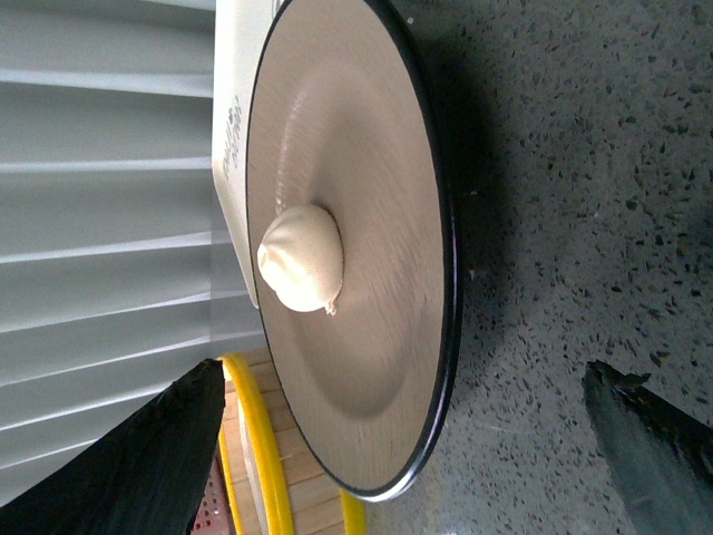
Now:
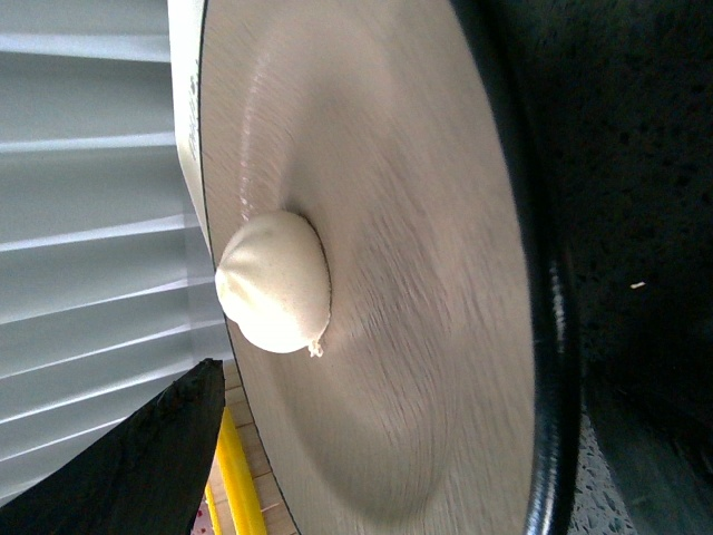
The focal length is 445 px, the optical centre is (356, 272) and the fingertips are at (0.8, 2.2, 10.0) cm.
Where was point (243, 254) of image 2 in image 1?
[280, 232]
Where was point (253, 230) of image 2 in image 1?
[288, 215]
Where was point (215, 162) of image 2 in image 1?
[258, 171]
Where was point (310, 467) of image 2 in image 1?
[323, 401]
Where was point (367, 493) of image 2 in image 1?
[365, 404]
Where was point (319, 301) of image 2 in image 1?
[334, 268]
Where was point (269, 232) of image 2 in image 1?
[300, 216]
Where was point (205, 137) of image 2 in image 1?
[251, 152]
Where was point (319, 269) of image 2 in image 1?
[335, 244]
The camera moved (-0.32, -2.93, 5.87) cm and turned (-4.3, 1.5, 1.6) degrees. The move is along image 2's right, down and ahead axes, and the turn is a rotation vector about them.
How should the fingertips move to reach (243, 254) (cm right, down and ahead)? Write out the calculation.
Match in image 1: (280, 232)
Lens distortion: small
With the camera's turn undone = (280, 232) rotated by (4.3, -1.5, -1.6) degrees = (266, 200)
Shift in y = 200 - 254 = -54 px
Pixels from centre = 200 - 272 = -72 px
Depth = (focal length * move down - pixels from centre * move ahead) / shift = (445 * (-2.93) - (-72) * 5.87) / (-54) = (-1303.85 - (-422.64)) / (-54) = -881.21 / (-54) = 16.3 cm
Right of the camera = (x - centre x) * depth / focal length = (243 - 356) * 16.3 / 445 = -4.1 cm
Down from the camera = (y - centre y) * depth / focal length = (254 - 272) * 16.3 / 445 = -0.7 cm
From the fingertips = (right, down, depth) - fingertips = (-4.1, -0.7, 16.3) - (0.8, 2.2, 10.0) = (-4.9, -2.9, 6.3) cm
Is that point where the fingertips would close? no
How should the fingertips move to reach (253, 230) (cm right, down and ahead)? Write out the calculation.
Match in image 1: (288, 215)
Lens distortion: small
With the camera's turn undone = (288, 215) rotated by (4.3, -1.5, -1.6) degrees = (273, 182)
Shift in y = 182 - 230 = -48 px
Pixels from centre = 182 - 272 = -90 px
Depth = (focal length * move down - pixels from centre * move ahead) / shift = (445 * (-2.93) - (-90) * 5.87) / (-48) = (-1303.85 - (-528.3)) / (-48) = -775.55 / (-48) = 16.2 cm
Right of the camera = (x - centre x) * depth / focal length = (253 - 356) * 16.2 / 445 = -3.7 cm
Down from the camera = (y - centre y) * depth / focal length = (230 - 272) * 16.2 / 445 = -1.5 cm
From the fingertips = (right, down, depth) - fingertips = (-3.7, -1.5, 16.2) - (0.8, 2.2, 10.0) = (-4.5, -3.7, 6.2) cm
Is that point where the fingertips would close? no
